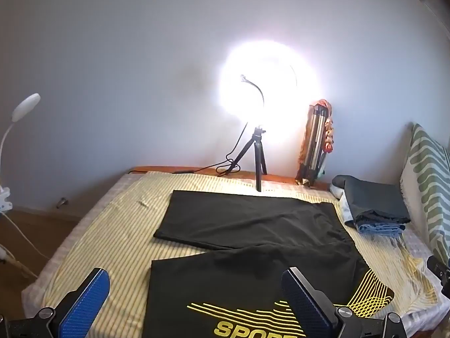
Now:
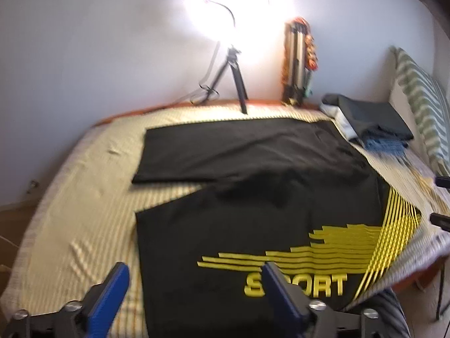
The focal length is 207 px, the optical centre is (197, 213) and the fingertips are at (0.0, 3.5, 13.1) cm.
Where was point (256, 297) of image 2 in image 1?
[221, 337]
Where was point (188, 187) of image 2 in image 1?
[195, 250]
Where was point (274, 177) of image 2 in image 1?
[262, 255]
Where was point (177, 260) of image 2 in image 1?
[174, 300]
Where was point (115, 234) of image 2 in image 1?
[134, 272]
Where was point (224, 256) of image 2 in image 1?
[207, 305]
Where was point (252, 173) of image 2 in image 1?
[245, 248]
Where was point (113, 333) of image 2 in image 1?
out of view
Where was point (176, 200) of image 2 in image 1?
[184, 257]
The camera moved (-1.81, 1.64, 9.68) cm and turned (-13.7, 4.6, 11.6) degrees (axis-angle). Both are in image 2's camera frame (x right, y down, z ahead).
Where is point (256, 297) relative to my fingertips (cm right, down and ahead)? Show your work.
Same point in image 1: (221, 337)
Lens distortion: too large to triangulate
Depth ≈ 18.5 cm
Right of the camera ≈ 5.7 cm
Down from the camera ≈ 8.2 cm
Offset = (right, down, depth) - fingertips = (5.7, 8.2, 18.5) - (0.0, 3.5, 13.1) = (5.7, 4.7, 5.4) cm
Between the fingers? no
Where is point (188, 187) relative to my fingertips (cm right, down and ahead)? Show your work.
Same point in image 1: (195, 250)
Lens distortion: small
Corrected for the turn = (195, 250) rotated by (13.7, -4.6, -11.6) degrees = (181, 202)
Parallax in y = 202 - 187 = 15 px
Pixels from centre = 202 - 213 = -11 px
Depth = (focal length × move down - pixels from centre × move ahead) / parallax = (207 × 1.64 - (-11) × 9.68) / 15 = (339.48 - (-106.48)) / 15 = 445.96 / 15 = 29.7 cm
Right of the camera = (x - centre x) × depth / focal length = (188 - 197) × 29.7 / 207 = -1.3 cm
Down from the camera = (y - centre y) × depth / focal length = (187 - 213) × 29.7 / 207 = -3.7 cm
Offset = (right, down, depth) - fingertips = (-1.3, -3.7, 29.7) - (0.0, 3.5, 13.1) = (-1.3, -7.2, 16.6) cm
Between the fingers? no
